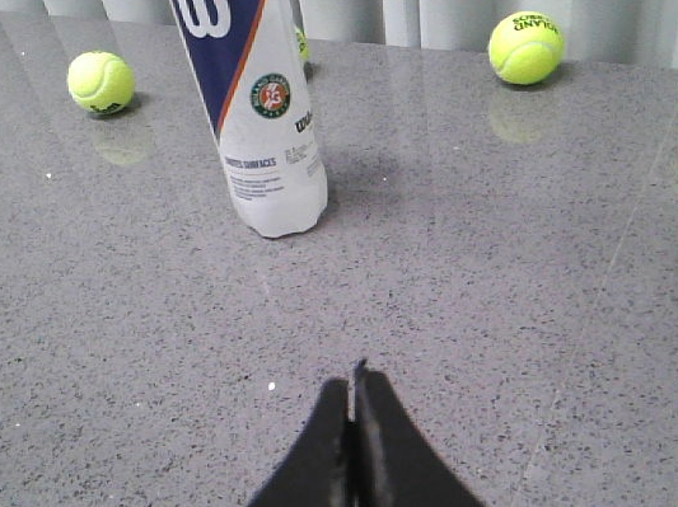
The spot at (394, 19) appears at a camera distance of 72.5 centimeters.
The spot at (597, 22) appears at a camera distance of 62.0 centimeters.
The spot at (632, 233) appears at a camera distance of 42.6 centimeters.
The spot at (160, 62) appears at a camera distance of 81.1 centimeters.
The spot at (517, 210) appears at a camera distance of 46.4 centimeters.
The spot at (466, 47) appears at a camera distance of 70.8 centimeters.
